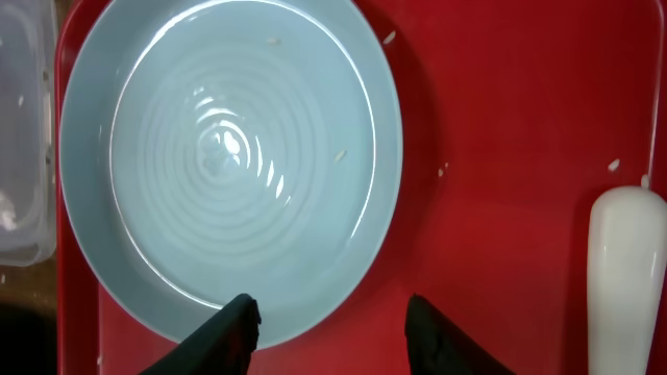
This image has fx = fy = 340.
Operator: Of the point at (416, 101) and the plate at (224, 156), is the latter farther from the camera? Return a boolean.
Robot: True
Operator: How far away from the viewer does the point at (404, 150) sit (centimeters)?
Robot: 14.9
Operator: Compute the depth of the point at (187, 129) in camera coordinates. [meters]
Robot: 0.181
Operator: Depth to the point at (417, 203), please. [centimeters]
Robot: 14.8
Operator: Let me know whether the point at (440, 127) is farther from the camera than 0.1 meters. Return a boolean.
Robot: True
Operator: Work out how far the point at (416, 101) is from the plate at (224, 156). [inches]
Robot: 3.9
